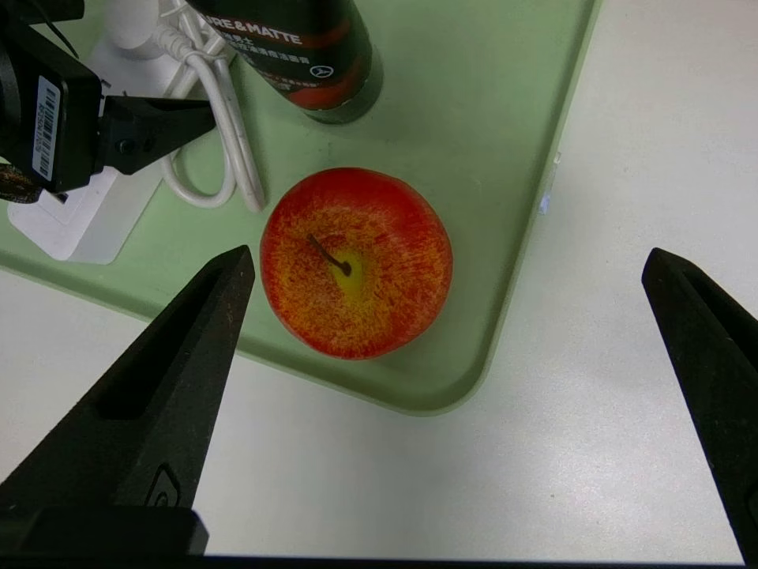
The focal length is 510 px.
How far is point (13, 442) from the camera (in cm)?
30.7
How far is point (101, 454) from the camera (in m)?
0.066
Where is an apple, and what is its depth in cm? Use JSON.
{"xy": [357, 259], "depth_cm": 19.6}
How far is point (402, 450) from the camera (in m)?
0.260
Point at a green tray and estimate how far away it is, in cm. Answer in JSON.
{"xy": [459, 129], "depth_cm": 24.9}
